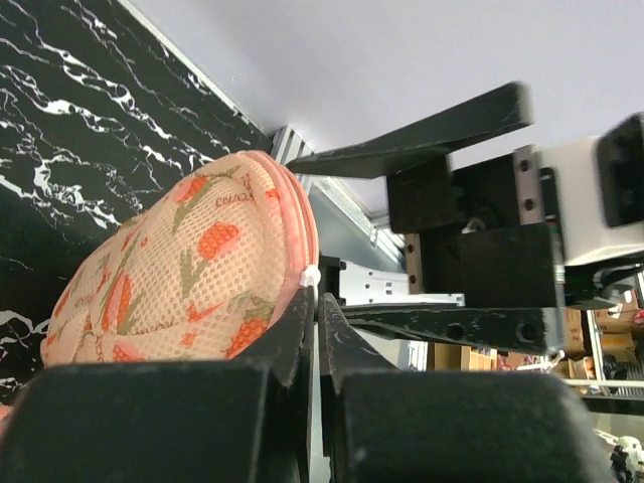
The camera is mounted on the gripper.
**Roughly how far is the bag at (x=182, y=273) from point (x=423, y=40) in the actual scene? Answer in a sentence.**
That's roughly 49.6 centimeters.

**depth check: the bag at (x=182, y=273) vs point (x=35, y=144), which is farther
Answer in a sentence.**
Point (x=35, y=144) is further.

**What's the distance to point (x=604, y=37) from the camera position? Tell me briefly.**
Somewhere near 47.7 centimeters.

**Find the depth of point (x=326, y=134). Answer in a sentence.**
It's 70.4 centimeters away.

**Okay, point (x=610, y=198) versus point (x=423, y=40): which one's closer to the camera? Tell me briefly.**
Closer: point (x=610, y=198)

